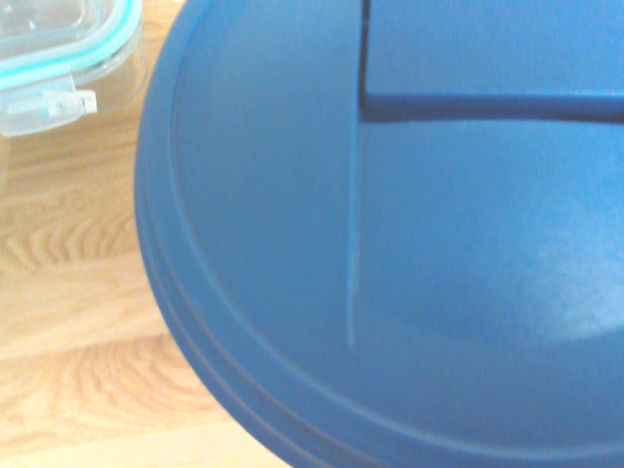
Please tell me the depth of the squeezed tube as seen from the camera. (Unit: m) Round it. not in the image
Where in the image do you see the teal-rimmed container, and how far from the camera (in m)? (x=58, y=48), 0.30 meters
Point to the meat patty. not in this picture
